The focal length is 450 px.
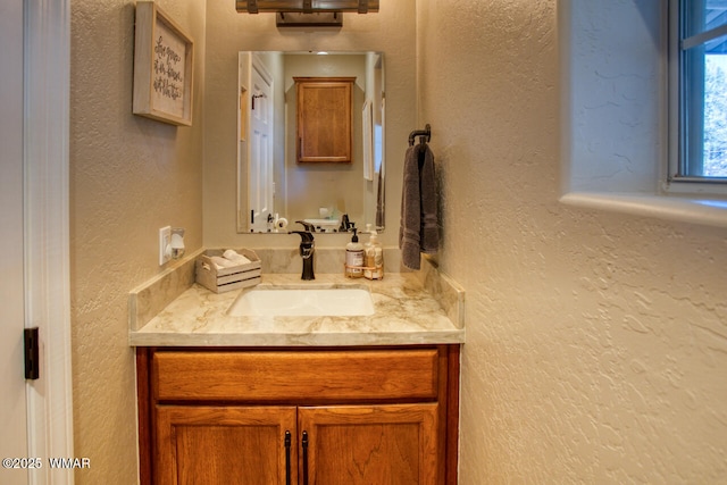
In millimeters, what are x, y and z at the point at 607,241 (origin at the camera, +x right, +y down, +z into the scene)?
(328, -2, 604)

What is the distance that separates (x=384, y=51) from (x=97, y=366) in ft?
5.18

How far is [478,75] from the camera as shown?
1105mm

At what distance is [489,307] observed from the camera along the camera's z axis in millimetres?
1073

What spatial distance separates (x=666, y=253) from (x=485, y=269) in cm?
59

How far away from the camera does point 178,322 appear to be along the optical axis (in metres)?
1.33

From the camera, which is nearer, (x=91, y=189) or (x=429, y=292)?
(x=91, y=189)

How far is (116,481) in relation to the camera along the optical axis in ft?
3.79

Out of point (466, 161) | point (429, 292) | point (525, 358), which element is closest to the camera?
point (525, 358)

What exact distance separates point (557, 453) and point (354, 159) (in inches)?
56.2

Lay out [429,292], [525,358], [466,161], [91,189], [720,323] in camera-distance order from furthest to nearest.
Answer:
[429,292], [466,161], [91,189], [525,358], [720,323]

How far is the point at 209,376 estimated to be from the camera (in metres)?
1.28

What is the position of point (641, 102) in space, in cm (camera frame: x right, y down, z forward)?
(41, -21, 66)

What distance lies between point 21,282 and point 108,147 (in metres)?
0.39

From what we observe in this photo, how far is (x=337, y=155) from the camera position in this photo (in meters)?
1.92

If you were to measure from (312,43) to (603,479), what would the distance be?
183 cm

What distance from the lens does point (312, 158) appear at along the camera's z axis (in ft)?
6.26

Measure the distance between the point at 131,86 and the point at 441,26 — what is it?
963 millimetres

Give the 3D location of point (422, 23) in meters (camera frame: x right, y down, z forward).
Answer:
(0.23, -0.88, 1.80)

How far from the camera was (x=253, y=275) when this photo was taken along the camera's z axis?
1.76 m

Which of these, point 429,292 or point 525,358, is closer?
point 525,358

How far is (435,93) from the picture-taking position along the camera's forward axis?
1.56m
